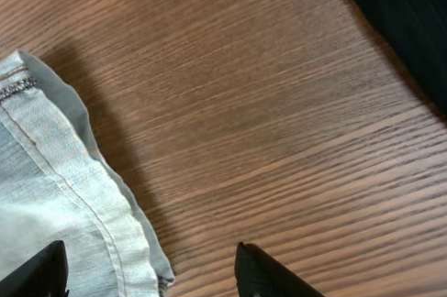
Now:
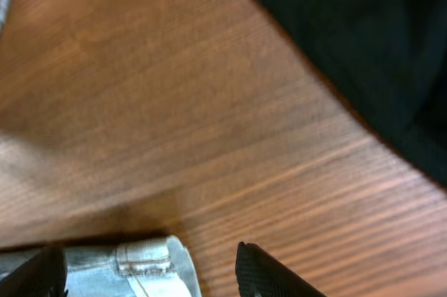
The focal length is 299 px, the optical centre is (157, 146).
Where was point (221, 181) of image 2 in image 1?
[259, 149]
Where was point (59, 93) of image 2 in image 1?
[93, 47]
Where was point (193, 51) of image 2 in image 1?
[241, 6]
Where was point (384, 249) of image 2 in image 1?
[424, 228]
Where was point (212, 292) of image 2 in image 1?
hidden
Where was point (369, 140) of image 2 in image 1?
[423, 111]
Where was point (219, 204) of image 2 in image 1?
[255, 174]
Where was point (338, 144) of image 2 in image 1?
[388, 114]
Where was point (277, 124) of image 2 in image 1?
[325, 89]
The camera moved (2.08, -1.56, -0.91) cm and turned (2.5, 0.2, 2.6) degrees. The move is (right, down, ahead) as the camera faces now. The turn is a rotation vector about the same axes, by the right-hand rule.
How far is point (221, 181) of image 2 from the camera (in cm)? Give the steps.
Same point in image 1: (259, 149)
Lens distortion: small
Without the rotation = (259, 149) rotated by (-2.5, -0.2, -2.6) degrees = (258, 157)
Shift in x = 258 − 221 = 37 px
Pixels from centre = 258 − 157 = 101 px
Depth = (focal length × move right − pixels from centre × move ahead) ÷ shift = (299 × 2.08 − 101 × (-0.91)) ÷ 37 = (621.92 − (-91.91)) ÷ 37 = 713.83 ÷ 37 = 19.3 cm
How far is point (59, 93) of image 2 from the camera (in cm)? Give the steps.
Same point in image 1: (93, 47)
Lens distortion: small
Without the rotation = (93, 47) rotated by (-2.5, -0.2, -2.6) degrees = (89, 64)
Shift in x = 89 − 59 = 30 px
Pixels from centre = 89 − 157 = -68 px
Depth = (focal length × move right − pixels from centre × move ahead) ÷ shift = (299 × 2.08 − (-68) × (-0.91)) ÷ 30 = (621.92 − 61.88) ÷ 30 = 560.04 ÷ 30 = 18.7 cm
